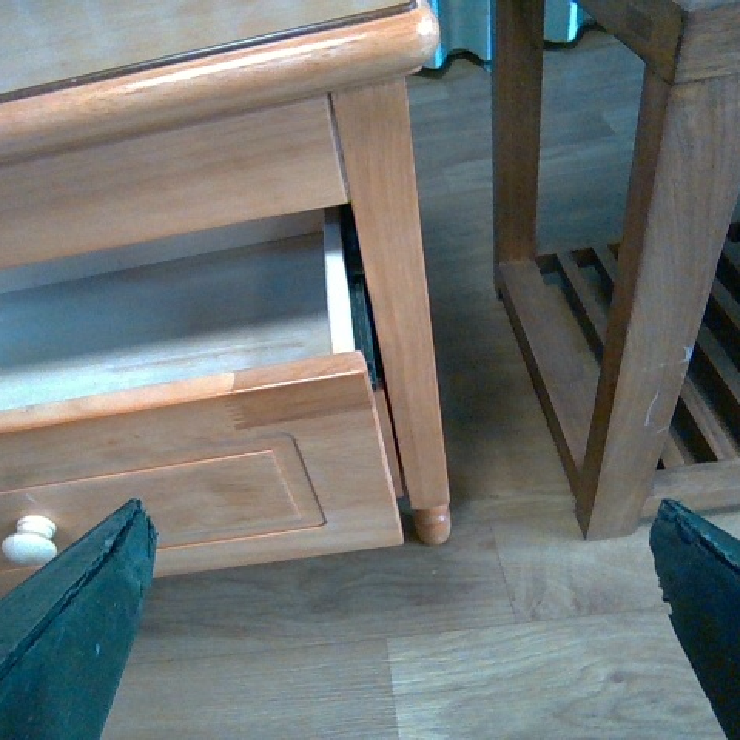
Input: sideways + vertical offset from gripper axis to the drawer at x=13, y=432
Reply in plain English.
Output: To center the drawer at x=13, y=432 on the tool axis, the gripper moves 0.152 metres to the left and 0.086 metres down.
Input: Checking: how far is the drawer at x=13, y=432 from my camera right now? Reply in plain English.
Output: The drawer at x=13, y=432 sits 0.269 metres from the camera.
